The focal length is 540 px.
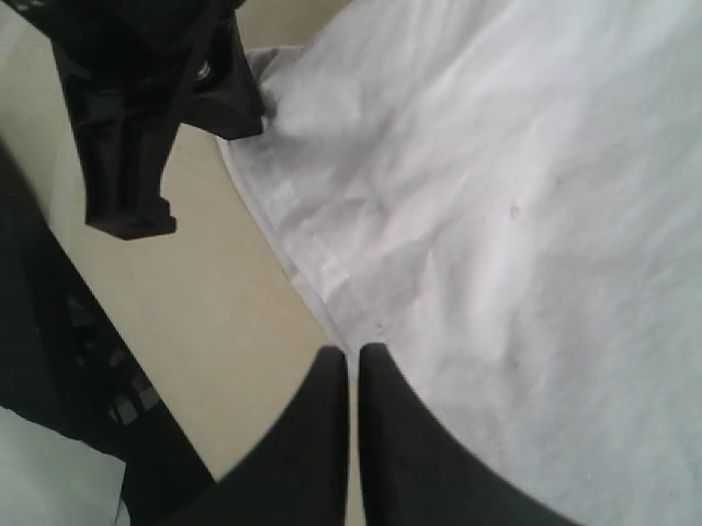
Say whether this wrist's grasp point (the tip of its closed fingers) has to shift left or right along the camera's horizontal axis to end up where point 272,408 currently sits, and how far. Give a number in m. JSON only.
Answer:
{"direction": "left", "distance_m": 0.038}

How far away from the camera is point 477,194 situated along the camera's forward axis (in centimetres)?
22.9

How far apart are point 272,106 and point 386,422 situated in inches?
8.65

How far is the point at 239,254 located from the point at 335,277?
56 mm

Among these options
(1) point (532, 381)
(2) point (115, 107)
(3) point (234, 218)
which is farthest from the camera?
(3) point (234, 218)

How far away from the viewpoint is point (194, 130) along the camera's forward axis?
0.297 meters

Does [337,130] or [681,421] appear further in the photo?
[337,130]

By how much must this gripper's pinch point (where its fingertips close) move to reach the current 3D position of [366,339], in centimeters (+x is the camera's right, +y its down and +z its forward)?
(0.6, 1.0, 12.3)

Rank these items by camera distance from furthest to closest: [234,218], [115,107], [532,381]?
[234,218] → [532,381] → [115,107]

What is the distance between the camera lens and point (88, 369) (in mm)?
351

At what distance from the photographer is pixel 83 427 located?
35.3 cm

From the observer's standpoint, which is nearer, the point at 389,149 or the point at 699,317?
the point at 699,317

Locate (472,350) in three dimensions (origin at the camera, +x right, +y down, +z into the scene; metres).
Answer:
(0.051, 0.045, 0.223)

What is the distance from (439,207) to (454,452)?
16.7cm

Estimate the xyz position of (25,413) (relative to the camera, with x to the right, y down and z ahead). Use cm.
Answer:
(-21.0, 11.2, 35.4)

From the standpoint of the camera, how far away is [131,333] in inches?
11.90

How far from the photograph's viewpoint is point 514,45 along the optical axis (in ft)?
0.744

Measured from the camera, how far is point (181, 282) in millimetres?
290

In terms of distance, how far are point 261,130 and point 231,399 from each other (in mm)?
135

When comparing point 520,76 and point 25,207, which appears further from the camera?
point 25,207

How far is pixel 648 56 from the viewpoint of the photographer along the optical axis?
0.206 meters

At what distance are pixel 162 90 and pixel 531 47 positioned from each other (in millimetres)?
148

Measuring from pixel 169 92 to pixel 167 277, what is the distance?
0.152 m

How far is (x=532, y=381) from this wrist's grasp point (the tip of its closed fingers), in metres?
0.118

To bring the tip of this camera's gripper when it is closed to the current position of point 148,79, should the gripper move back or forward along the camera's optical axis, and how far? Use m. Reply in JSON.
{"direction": "forward", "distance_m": 0.046}

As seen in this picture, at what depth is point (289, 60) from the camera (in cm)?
27.6

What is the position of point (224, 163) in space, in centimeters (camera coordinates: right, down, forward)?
(-6.6, -4.1, 28.6)
